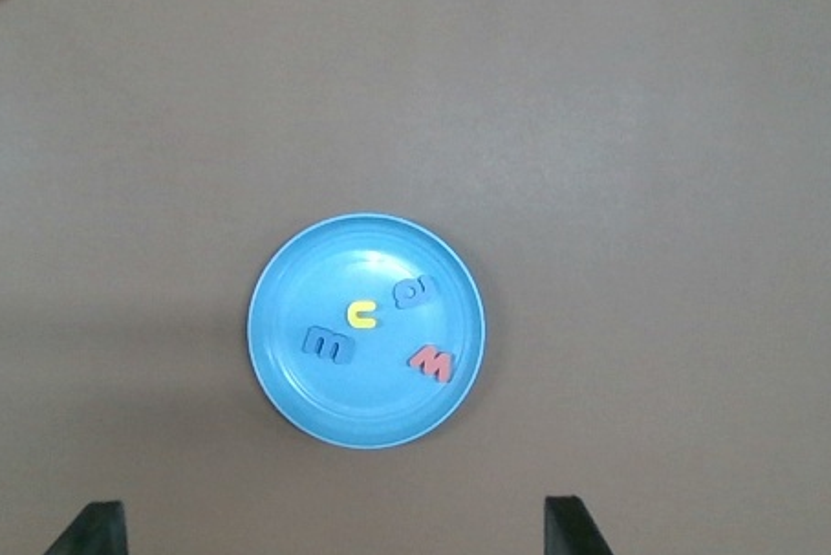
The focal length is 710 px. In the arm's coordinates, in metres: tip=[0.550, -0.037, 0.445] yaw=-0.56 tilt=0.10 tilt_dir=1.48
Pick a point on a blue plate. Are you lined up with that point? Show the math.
Blue plate: at (366, 325)
Spot straight below the gripper: (390, 305)
Error right in the image ≈ -0.020 m
Error up in the image ≈ -0.016 m
Image right, in the arm's axes = (cos(yaw), sin(yaw)) = (cos(-0.56), sin(-0.56)) = (0.847, -0.531)
Image up, in the arm's axes = (-sin(yaw), cos(yaw)) = (0.531, 0.847)
Move = error right × image right + error up × image up = -0.020 × (0.847, -0.531) + (-0.016) × (0.531, 0.847) = (-0.025, -0.003) m
New position = tip + move = (0.550, -0.037) + (-0.025, -0.003) = (0.525, -0.040) m
Length of the move = √((-0.025)² + (-0.003)²) = 0.025 m
Lined up (within 0.02 m)? 0.025 ≥ 0.02, so no
